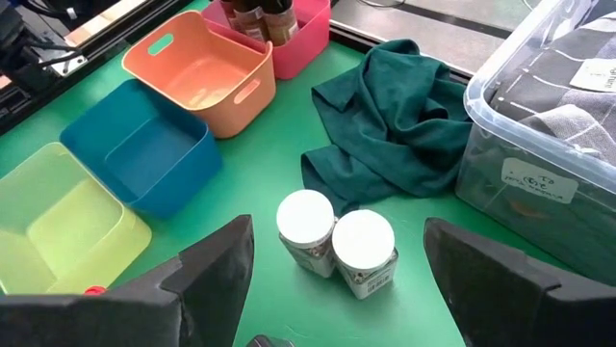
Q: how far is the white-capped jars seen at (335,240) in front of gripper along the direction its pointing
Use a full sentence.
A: The axial distance from the jaws to the white-capped jars seen at (335,240) is 10 cm.
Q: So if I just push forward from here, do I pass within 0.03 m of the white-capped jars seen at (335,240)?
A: no
